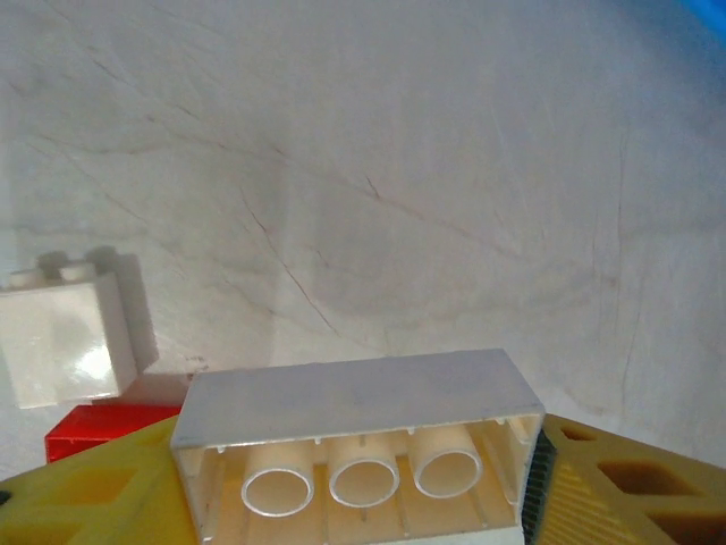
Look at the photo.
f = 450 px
Give the depth of the spot at (66, 330) relative to the camera. In cm, please.
The distance from the camera to the spot at (66, 330) comes out to 13.8 cm.
Distance between the spot at (252, 26) and the spot at (246, 428) please
In cm, please.
A straight line from the spot at (252, 26) to the spot at (246, 428) would be 12.1 cm long.
Work out how far the spot at (543, 436) is from the camera's viewpoint. In cm, please.
The camera sees the spot at (543, 436) at a depth of 8.1 cm.
